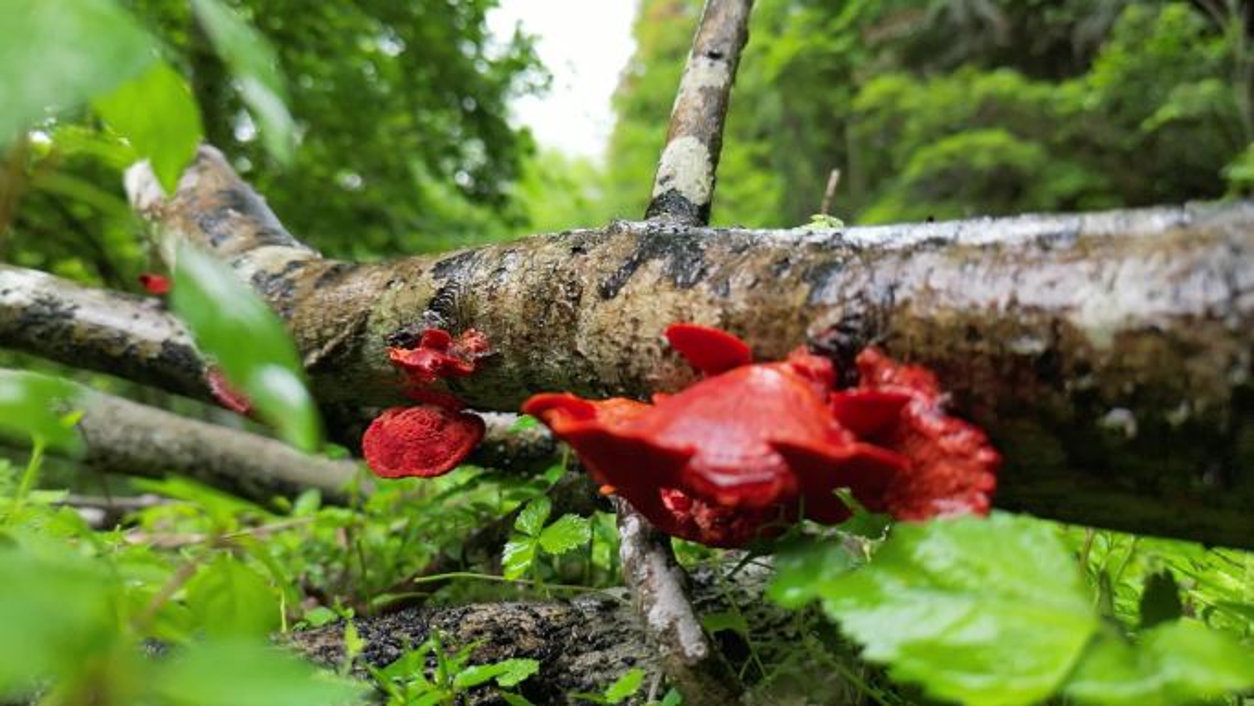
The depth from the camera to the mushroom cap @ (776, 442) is 207 millimeters.
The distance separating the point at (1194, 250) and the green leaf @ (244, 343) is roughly 171 millimeters.
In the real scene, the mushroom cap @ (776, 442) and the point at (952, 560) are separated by 37 millimeters, point to point.
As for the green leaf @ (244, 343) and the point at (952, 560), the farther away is the point at (952, 560).
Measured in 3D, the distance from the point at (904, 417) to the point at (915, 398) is 5 millimeters.
